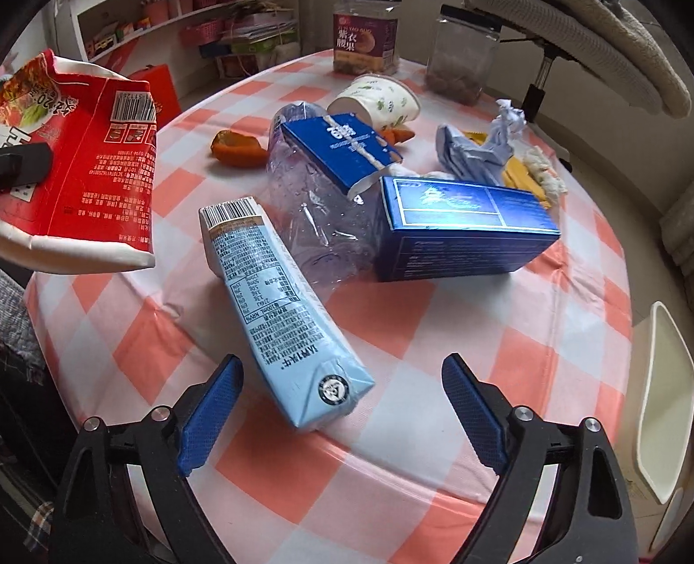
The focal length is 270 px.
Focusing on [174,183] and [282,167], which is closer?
[282,167]

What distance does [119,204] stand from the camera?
8.3 centimetres

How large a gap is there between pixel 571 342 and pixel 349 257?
0.181 metres

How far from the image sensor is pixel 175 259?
0.178 metres

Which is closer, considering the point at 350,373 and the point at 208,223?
the point at 350,373

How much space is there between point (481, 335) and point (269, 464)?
0.147 metres

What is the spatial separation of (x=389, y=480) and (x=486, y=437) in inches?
3.00

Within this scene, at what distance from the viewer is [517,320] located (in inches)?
6.43

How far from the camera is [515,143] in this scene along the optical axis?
276 millimetres

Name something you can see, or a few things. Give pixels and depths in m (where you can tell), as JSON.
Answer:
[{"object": "crushed clear bottle", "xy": [317, 208]}, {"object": "white bin", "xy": [664, 413]}, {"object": "paper cup", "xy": [375, 101], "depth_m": 0.213}, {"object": "dark blue box", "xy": [459, 226], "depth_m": 0.127}, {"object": "light blue drink carton", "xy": [278, 306], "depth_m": 0.103}]

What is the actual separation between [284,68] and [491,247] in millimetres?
488

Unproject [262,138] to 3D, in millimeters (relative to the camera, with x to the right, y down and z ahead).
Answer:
(-89, -153, 254)

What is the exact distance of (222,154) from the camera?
0.218m

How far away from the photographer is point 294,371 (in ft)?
0.298

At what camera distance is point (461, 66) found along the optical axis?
0.282 metres

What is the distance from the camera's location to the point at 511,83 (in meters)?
0.794

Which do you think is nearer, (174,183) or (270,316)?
(270,316)

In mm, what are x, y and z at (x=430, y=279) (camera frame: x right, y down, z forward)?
(55, -1, 177)
